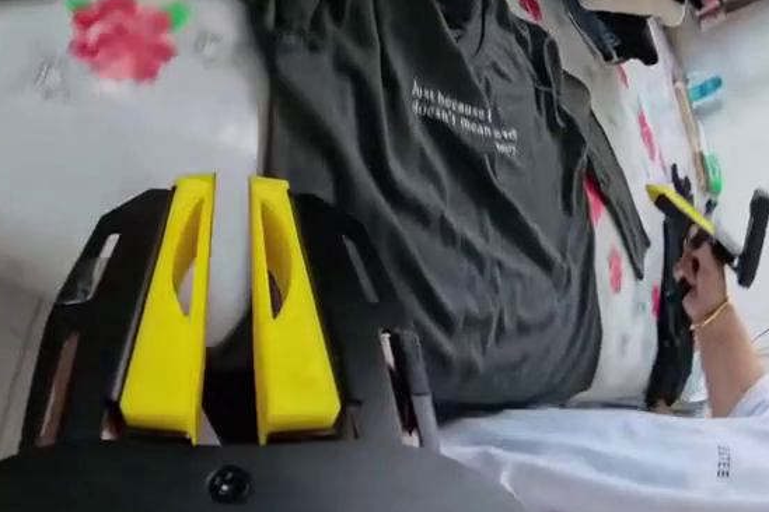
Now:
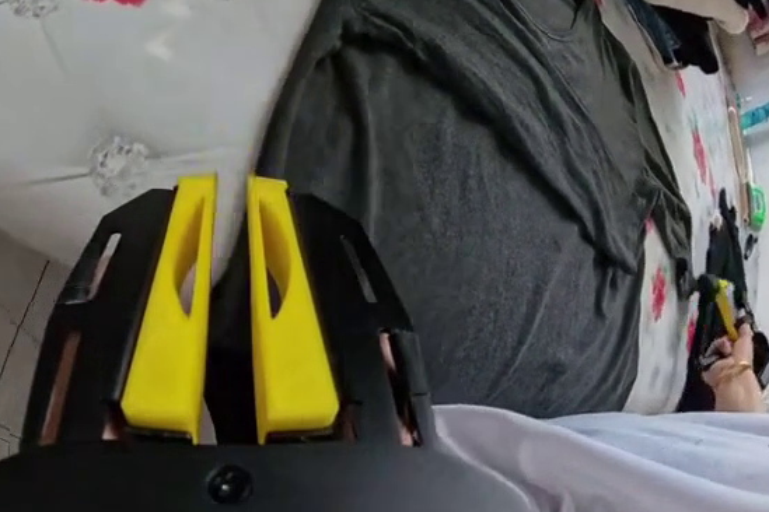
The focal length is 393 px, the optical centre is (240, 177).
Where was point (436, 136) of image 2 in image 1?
[403, 168]
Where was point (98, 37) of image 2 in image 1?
[119, 113]
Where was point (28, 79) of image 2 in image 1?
[62, 155]
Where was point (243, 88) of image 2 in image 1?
[244, 148]
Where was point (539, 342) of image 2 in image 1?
[506, 328]
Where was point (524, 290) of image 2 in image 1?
[488, 286]
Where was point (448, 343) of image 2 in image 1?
[429, 337]
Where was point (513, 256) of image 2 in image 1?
[475, 260]
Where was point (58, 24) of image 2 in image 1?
[81, 103]
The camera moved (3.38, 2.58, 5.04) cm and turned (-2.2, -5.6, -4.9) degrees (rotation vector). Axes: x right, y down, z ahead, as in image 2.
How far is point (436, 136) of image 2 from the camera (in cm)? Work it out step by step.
Match in image 1: (403, 168)
Lens distortion: too large to triangulate
Estimated depth ≈ 28.7 cm
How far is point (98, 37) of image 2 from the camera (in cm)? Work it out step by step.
Match in image 1: (119, 113)
Lens distortion: too large to triangulate
Estimated depth ≈ 23.4 cm
